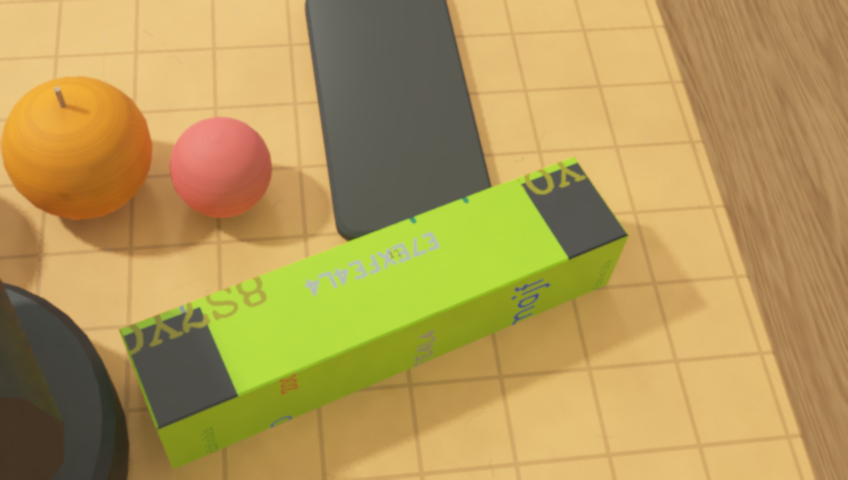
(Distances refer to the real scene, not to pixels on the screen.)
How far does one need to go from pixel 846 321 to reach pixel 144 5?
1.125m

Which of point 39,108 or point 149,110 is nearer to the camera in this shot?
point 39,108

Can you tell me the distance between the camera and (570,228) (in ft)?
1.340

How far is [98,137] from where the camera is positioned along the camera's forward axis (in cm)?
40.6

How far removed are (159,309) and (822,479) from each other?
1045 mm

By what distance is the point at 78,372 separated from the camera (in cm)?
37.0

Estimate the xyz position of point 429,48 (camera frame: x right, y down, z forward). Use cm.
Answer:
(0.3, -9.3, 49.9)

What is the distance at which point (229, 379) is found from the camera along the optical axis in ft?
1.197

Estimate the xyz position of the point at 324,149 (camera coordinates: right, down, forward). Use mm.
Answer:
(-45, -41, 470)

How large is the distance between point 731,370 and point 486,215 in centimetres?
12.2

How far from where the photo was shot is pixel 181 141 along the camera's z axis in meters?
0.424

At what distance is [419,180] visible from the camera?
457mm

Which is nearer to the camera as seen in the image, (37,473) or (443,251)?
(37,473)

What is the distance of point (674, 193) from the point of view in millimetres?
472

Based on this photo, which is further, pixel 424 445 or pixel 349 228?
pixel 349 228

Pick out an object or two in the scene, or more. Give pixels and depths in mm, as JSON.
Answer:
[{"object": "ball", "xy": [220, 167], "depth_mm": 417}]

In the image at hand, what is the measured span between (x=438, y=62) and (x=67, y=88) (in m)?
0.172

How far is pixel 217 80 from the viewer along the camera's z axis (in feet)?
1.608
